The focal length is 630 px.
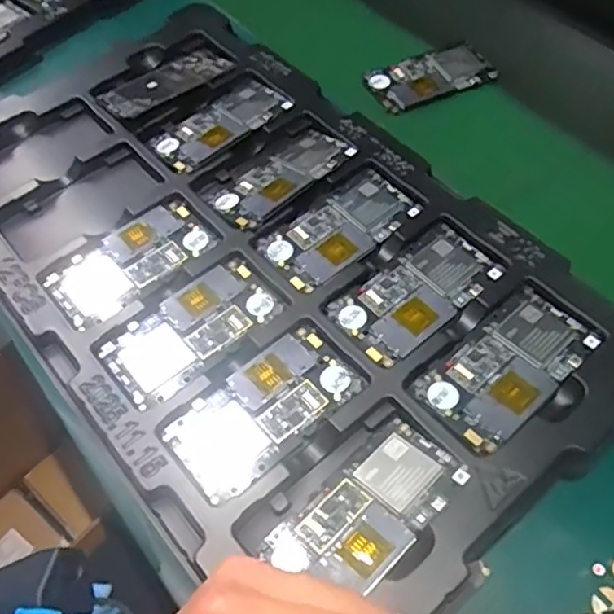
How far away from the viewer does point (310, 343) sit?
1.466 ft

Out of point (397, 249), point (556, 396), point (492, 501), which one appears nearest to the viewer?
point (492, 501)

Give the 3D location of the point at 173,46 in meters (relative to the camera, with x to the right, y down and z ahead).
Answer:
(-0.134, -0.261, 0.634)

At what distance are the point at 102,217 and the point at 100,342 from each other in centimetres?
12.2

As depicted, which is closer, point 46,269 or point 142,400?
point 142,400

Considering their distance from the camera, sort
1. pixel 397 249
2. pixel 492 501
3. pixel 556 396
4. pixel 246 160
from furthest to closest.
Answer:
1. pixel 246 160
2. pixel 397 249
3. pixel 556 396
4. pixel 492 501

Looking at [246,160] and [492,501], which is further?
[246,160]

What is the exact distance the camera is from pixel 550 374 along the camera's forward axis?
418 millimetres

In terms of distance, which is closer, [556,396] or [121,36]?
[556,396]

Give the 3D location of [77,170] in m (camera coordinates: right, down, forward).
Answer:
(-0.200, -0.119, 0.552)

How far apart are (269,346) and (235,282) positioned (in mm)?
64

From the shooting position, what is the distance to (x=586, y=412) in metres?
0.401

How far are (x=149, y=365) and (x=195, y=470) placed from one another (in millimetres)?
86

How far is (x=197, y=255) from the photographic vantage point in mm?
498

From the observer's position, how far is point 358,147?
54.5cm

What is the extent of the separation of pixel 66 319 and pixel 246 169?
19.3 centimetres

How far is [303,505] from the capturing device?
38.6 centimetres

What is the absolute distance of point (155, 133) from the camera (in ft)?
1.840

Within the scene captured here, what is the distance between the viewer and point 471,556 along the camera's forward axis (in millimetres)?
372

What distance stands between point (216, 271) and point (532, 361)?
0.778 ft

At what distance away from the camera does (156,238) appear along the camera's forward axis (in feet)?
1.651

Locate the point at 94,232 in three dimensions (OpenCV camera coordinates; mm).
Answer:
(-173, -60, 513)

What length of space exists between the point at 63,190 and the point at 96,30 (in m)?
0.223
